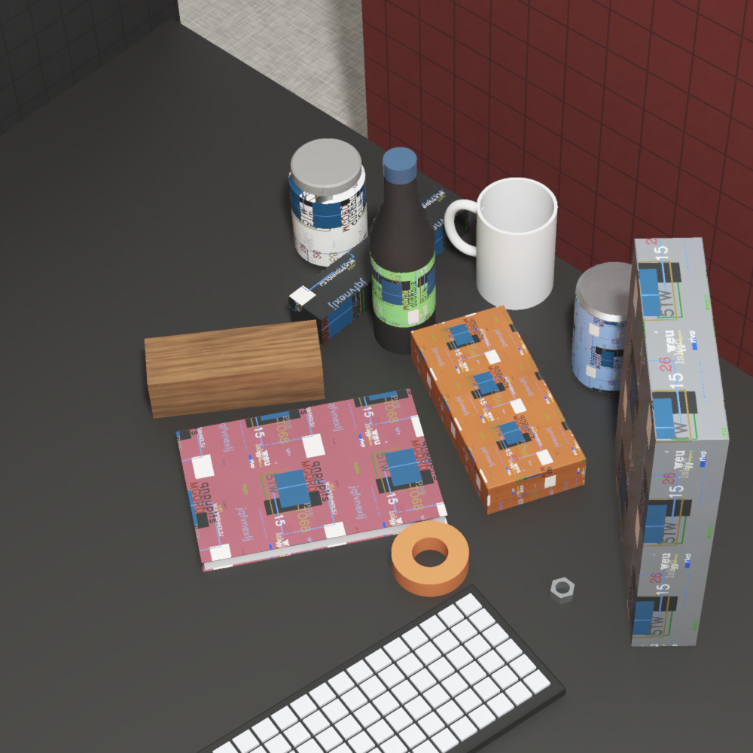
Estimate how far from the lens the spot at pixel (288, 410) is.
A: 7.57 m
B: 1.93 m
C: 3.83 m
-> B: 1.93 m
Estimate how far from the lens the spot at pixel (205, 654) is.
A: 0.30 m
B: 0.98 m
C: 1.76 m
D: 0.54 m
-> C: 1.76 m
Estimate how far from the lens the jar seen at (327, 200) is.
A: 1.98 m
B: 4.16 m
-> A: 1.98 m
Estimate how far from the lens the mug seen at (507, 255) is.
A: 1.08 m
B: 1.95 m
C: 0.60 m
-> B: 1.95 m
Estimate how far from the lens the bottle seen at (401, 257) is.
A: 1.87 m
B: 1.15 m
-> A: 1.87 m
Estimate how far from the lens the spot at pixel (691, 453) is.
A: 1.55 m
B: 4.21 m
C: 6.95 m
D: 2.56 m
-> A: 1.55 m
